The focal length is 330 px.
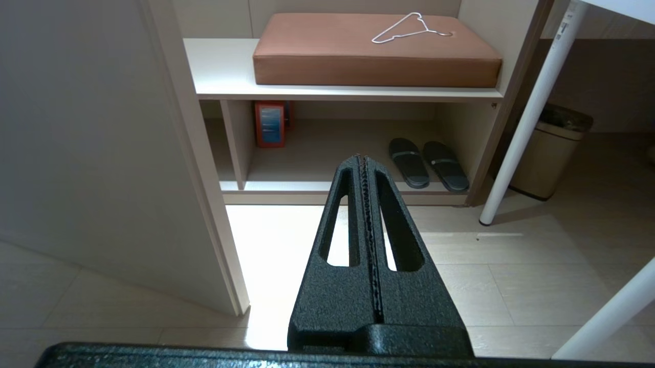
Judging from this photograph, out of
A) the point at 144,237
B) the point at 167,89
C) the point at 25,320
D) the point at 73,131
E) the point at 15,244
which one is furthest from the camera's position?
the point at 15,244

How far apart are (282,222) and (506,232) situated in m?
0.76

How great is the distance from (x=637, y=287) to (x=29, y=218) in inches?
54.76

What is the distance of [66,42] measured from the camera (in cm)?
47.2

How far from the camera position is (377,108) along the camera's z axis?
1493 millimetres

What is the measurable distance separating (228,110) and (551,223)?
3.753 ft

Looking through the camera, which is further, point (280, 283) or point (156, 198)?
point (280, 283)

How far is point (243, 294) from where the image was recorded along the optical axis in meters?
0.84

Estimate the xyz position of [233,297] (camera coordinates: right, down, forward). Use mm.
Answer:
(-228, 279, 809)

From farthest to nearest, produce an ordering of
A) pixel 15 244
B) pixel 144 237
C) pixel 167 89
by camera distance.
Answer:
pixel 15 244 > pixel 144 237 > pixel 167 89

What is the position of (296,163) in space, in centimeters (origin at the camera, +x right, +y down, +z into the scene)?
(-11.6, -8.1, 129.7)

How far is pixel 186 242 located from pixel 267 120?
69.5 cm

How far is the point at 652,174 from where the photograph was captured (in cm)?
133.4

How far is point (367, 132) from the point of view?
1449mm

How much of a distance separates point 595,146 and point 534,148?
59.6 cm

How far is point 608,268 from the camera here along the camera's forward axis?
0.99 metres

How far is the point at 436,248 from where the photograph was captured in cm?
105.2

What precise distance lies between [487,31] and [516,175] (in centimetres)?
54.4

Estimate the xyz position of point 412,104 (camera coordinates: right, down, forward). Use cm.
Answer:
(38.6, -35.6, 147.6)

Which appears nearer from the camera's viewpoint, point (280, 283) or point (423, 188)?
point (280, 283)

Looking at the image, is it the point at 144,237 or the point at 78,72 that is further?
the point at 144,237

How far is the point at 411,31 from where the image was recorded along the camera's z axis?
3.491 ft

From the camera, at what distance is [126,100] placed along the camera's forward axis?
504 mm
